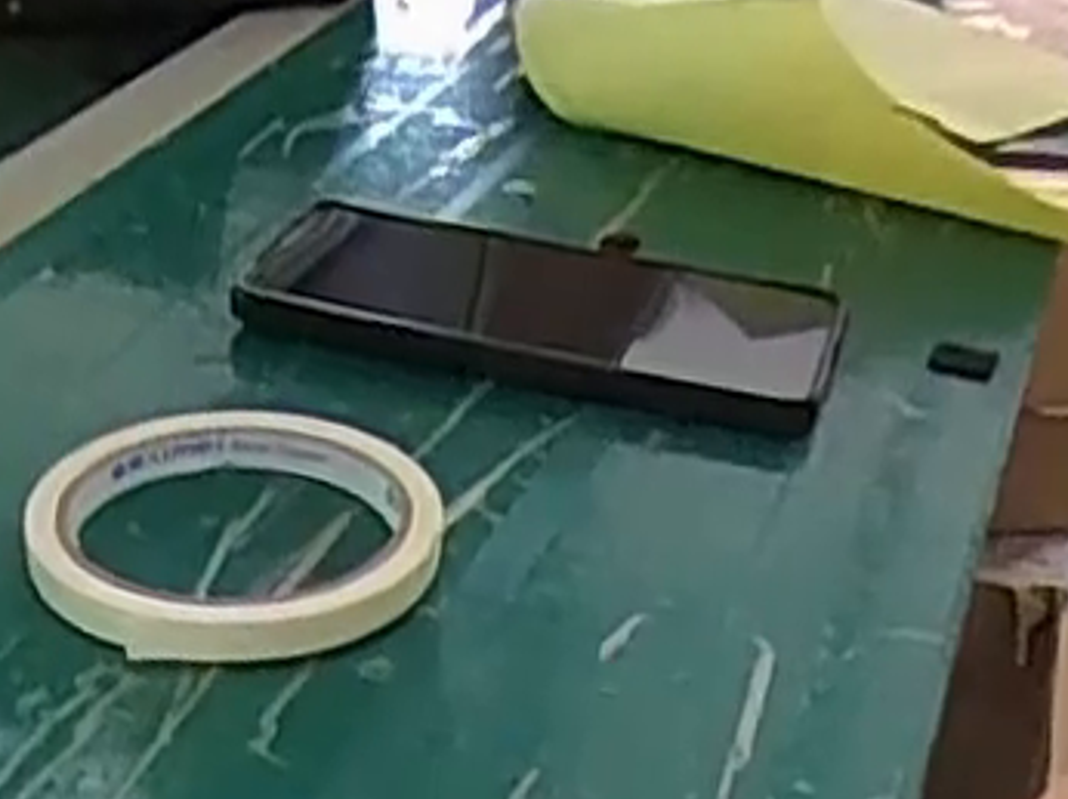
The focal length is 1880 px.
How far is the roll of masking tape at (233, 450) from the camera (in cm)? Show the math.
Endpoints: (19, 535), (444, 535)
True size ≈ 9.9 cm
Size in the image = 444 − 19 = 425 px
Distance = focal length × true size ÷ size in the image = 1880 × 9.9 ÷ 425 = 43.8 cm
